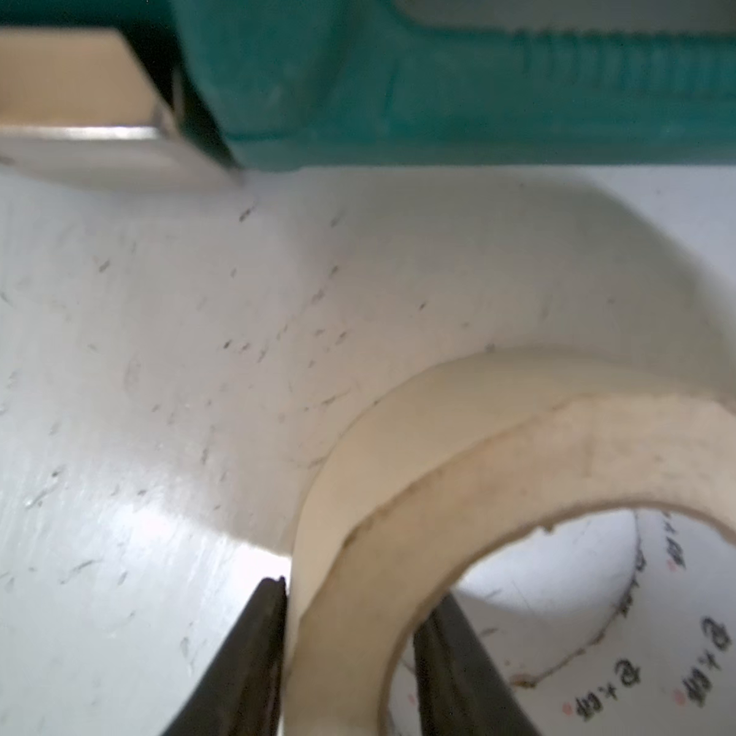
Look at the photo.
(1) What planar move lines the claw up with the art tape roll @ (x=509, y=443), no forward motion? Round it.
Solution: Right 2 centimeters / up 5 centimeters.
(2) How far is the teal tool case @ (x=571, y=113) from the end effector fingertips? Round it.
Solution: 10 centimeters.
(3) What depth would a depth sensor at the camera report for the art tape roll @ (x=509, y=443)? Round it.
Solution: 7 centimeters.
